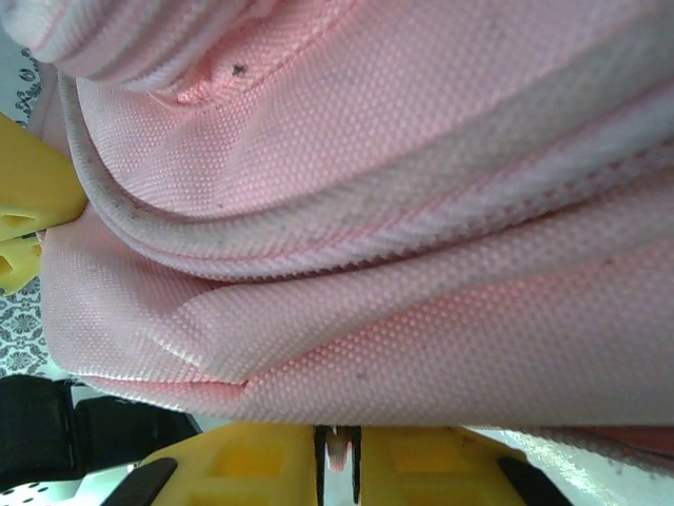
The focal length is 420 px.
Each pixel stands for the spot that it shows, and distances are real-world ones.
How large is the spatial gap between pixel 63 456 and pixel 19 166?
0.944 feet

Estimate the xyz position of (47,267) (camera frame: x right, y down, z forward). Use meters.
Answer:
(-0.064, 0.002, 0.090)

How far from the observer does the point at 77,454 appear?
31.5cm

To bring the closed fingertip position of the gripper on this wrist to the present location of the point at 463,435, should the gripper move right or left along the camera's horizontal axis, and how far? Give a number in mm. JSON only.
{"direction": "right", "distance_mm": 21}

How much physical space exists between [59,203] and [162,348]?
6.6cm

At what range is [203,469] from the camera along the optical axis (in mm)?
61

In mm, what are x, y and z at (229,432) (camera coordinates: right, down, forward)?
(-19, 31, 72)

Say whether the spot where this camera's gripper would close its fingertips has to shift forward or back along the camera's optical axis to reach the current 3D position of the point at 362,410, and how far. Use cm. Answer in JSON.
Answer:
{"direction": "back", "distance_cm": 3.6}

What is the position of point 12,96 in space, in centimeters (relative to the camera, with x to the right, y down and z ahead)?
(-37.7, -18.6, 47.5)

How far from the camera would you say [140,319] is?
0.066 metres

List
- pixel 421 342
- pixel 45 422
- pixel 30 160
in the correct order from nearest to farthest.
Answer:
pixel 421 342 < pixel 30 160 < pixel 45 422

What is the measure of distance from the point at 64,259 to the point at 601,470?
0.542ft

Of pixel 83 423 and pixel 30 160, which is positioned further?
pixel 83 423

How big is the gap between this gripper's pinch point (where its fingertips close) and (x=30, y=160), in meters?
0.099

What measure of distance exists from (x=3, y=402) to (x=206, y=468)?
1.076 feet

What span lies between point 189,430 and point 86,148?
12.87 inches

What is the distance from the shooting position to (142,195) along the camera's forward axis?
0.230 feet

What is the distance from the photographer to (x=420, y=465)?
69 millimetres

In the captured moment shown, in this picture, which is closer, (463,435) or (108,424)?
(463,435)

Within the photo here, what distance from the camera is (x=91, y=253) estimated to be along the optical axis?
3.19 inches

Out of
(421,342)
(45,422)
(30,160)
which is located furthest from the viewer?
(45,422)

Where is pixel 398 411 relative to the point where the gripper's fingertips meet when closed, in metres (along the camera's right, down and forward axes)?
(0.008, -0.014, -0.037)

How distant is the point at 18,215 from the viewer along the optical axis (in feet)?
0.330

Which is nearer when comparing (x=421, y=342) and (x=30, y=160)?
(x=421, y=342)

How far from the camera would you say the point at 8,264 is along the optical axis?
11.4 cm

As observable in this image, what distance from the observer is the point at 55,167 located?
0.108 meters
